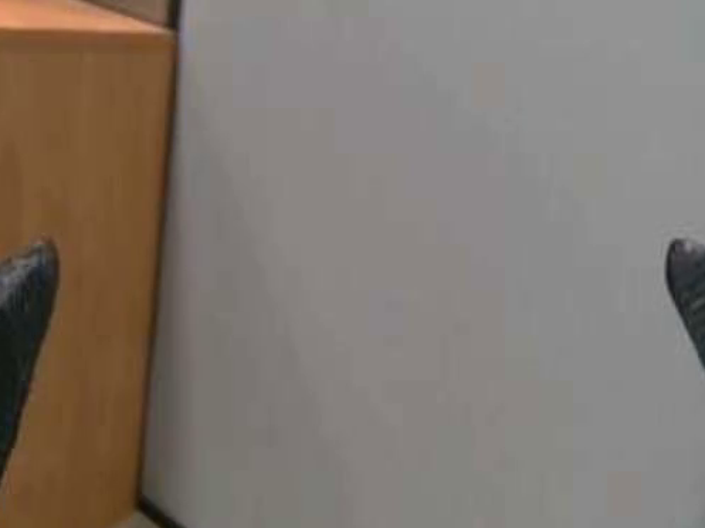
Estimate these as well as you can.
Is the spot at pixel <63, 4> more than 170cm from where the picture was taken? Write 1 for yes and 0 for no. 0
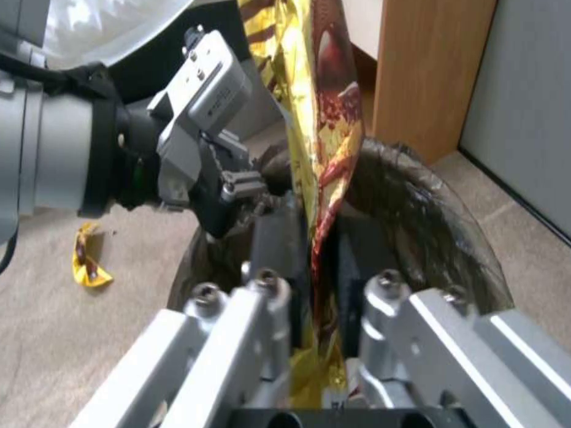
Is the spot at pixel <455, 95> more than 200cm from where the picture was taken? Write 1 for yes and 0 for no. 0
